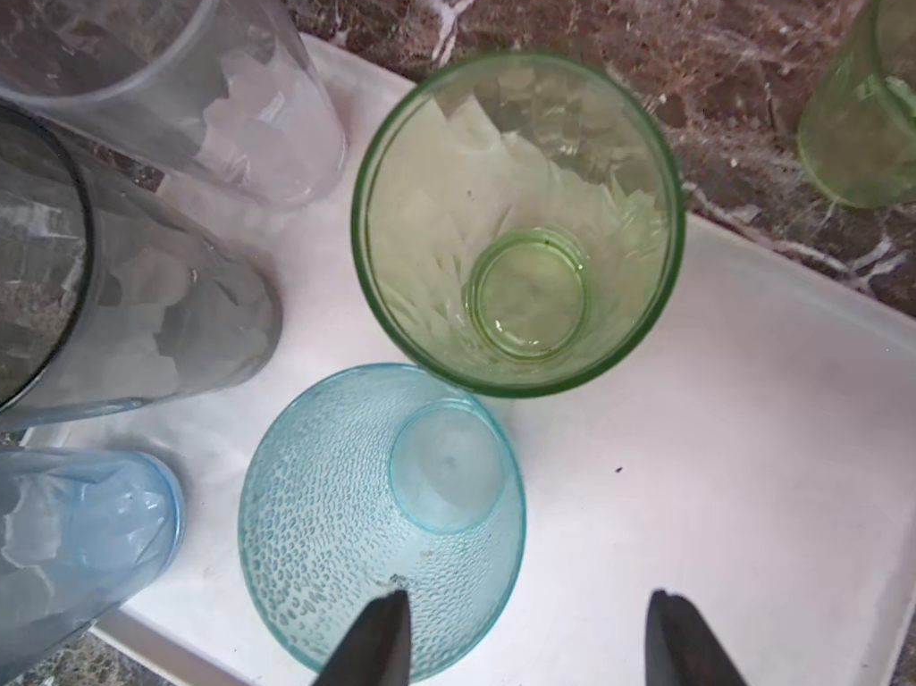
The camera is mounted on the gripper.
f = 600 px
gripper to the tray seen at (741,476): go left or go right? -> right
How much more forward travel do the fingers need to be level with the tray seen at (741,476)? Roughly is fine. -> 144 mm
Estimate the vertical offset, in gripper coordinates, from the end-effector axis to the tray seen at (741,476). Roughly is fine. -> down by 106 mm
